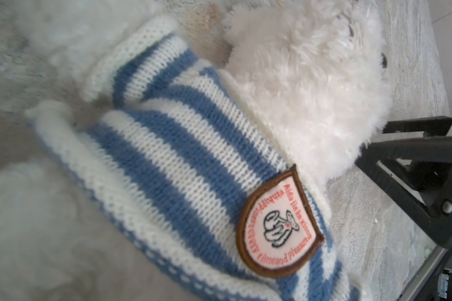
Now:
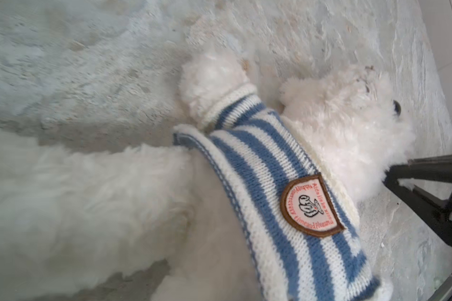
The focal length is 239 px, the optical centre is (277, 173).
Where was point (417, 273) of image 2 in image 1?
[409, 244]
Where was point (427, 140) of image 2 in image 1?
[420, 102]
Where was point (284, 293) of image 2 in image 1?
moved
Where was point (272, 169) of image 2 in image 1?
moved
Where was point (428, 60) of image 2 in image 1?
[423, 12]
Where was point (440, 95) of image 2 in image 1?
[434, 52]
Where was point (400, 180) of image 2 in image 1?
moved
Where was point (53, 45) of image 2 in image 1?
out of view
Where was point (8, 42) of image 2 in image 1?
out of view
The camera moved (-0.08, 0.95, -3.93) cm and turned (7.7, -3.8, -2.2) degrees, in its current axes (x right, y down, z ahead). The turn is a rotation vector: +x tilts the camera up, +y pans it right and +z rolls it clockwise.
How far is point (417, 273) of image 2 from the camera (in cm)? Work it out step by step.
Match in image 1: (409, 244)
Lens distortion: small, but non-square pixels can throw off triangulation
Depth by eye: about 35.7 cm
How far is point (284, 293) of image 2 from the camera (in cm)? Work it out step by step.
Match in image 1: it moved, so can't triangulate
Depth by eye: about 7.8 cm
